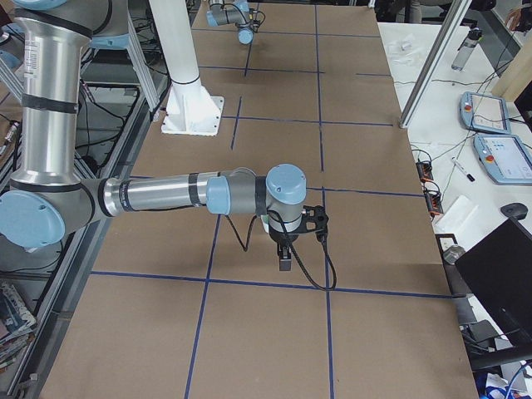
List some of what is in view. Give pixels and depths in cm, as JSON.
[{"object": "silver metal cup", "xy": [451, 253], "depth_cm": 108.4}, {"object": "black computer mouse", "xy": [515, 209], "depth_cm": 127.2}, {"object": "aluminium frame post", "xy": [455, 15], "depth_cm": 102.2}, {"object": "black computer monitor", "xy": [500, 266], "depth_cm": 81.5}, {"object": "clear plastic bag", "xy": [405, 51], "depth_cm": 194.8}, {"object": "stack of books", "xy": [17, 323], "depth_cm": 151.9}]
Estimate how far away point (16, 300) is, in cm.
160.7
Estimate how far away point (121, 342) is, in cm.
91.6
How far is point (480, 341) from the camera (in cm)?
99.0
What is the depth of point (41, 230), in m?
0.57
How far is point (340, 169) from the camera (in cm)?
129.7
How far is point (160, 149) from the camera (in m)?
1.36
